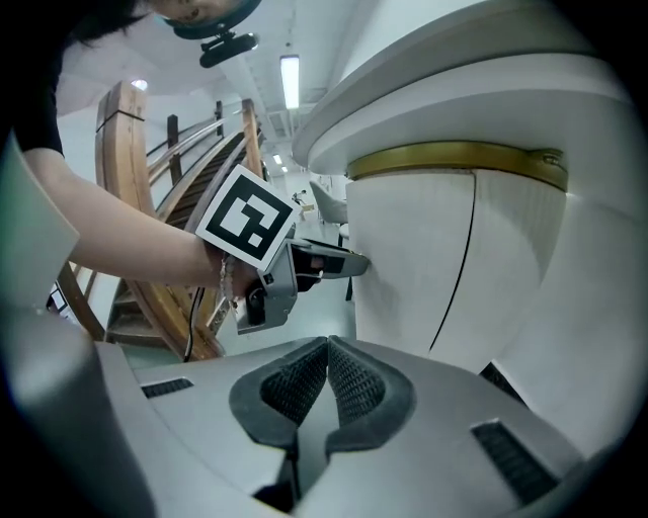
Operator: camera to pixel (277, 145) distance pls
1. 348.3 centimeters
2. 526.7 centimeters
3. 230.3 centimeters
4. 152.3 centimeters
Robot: 1
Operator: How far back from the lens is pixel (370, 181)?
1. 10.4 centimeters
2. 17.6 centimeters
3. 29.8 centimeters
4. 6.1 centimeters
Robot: 2
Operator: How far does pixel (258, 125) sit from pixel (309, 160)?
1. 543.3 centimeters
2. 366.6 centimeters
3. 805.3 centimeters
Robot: 2
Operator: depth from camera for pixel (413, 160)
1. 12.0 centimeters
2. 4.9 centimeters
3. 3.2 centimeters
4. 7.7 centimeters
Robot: 1
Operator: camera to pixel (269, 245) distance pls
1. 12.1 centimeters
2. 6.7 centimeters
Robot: 1
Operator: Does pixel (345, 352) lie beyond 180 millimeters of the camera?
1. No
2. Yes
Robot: 1
